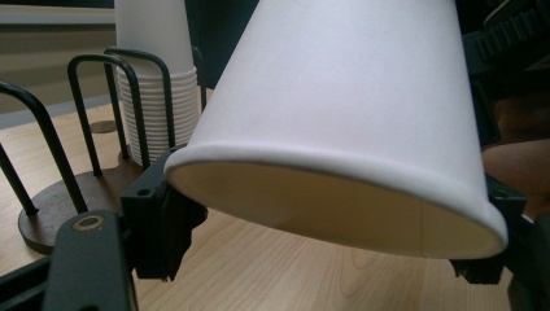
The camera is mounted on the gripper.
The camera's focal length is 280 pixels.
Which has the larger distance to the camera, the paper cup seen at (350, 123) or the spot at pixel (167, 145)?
spot at pixel (167, 145)
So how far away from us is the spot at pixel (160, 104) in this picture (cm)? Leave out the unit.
26.4
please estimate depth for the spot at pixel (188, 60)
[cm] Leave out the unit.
27.5
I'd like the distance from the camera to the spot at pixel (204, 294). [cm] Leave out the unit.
19.2
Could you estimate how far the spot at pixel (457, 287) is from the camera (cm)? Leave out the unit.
21.3
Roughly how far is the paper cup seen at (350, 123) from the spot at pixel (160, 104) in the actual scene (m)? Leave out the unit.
0.252
